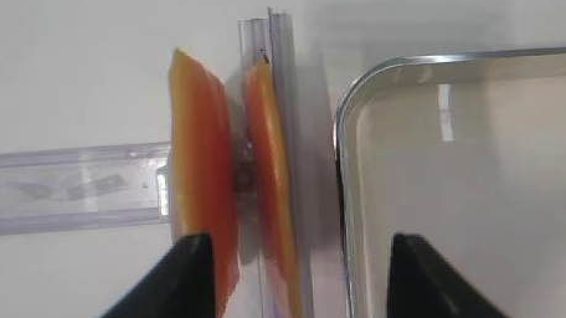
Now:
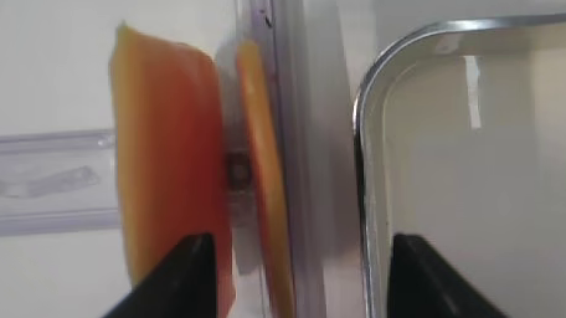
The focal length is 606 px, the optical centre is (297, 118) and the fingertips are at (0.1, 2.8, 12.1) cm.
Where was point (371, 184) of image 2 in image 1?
[348, 187]
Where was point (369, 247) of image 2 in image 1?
[347, 240]
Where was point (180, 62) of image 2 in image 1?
[209, 84]
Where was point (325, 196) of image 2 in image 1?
[312, 198]
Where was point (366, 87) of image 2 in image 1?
[344, 110]
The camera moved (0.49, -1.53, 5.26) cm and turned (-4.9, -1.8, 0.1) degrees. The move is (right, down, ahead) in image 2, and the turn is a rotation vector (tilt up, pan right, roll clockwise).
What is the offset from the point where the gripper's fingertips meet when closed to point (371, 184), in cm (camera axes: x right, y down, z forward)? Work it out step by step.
Same point in image 1: (348, 187)
Lens distortion: small
With the camera's turn undone = (348, 187) rotated by (4.9, 1.8, -0.1) degrees = (367, 135)
Shift in y = 135 − 184 = -49 px
Pixels from centre = 135 − 118 = 17 px
Depth = (focal length × move down − pixels from centre × move ahead) ÷ shift = (606 × (-1.53) − 17 × 5.26) ÷ (-49) = (-927.18 − 89.42) ÷ (-49) = -1016.6 ÷ (-49) = 20.7 cm
Right of the camera = (x − centre x) × depth ÷ focal length = (371 − 297) × 20.7 ÷ 606 = 2.5 cm
Down from the camera = (y − centre y) × depth ÷ focal length = (184 − 118) × 20.7 ÷ 606 = 2.3 cm
Offset = (right, down, depth) − fingertips = (2.5, 2.3, 20.7) − (0.1, 2.8, 12.1) = (2.4, -0.5, 8.6) cm
If I closed now, would that point be between the fingertips? no
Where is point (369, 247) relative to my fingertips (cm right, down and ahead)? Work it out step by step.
Same point in image 1: (347, 240)
Lens distortion: small
With the camera's turn undone = (347, 240) rotated by (4.9, 1.8, -0.1) degrees = (366, 187)
Shift in y = 187 − 247 = -60 px
Pixels from centre = 187 − 118 = 69 px
Depth = (focal length × move down − pixels from centre × move ahead) ÷ shift = (606 × (-1.53) − 69 × 5.26) ÷ (-60) = (-927.18 − 362.94) ÷ (-60) = -1290.12 ÷ (-60) = 21.5 cm
Right of the camera = (x − centre x) × depth ÷ focal length = (369 − 297) × 21.5 ÷ 606 = 2.6 cm
Down from the camera = (y − centre y) × depth ÷ focal length = (247 − 118) × 21.5 ÷ 606 = 4.6 cm
Offset = (right, down, depth) − fingertips = (2.6, 4.6, 21.5) − (0.1, 2.8, 12.1) = (2.5, 1.8, 9.4) cm
If I closed now, would that point be between the fingertips? no
